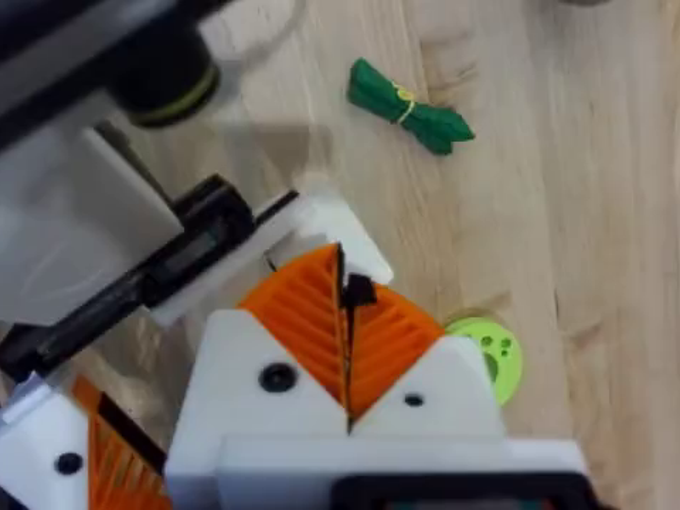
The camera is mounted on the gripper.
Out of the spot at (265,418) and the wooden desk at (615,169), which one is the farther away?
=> The wooden desk at (615,169).
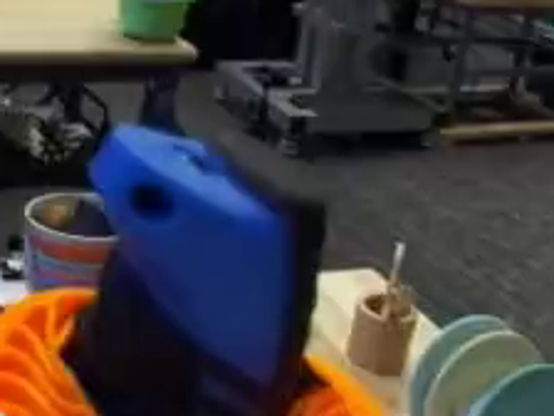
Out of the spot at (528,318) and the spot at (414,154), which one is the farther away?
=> The spot at (414,154).
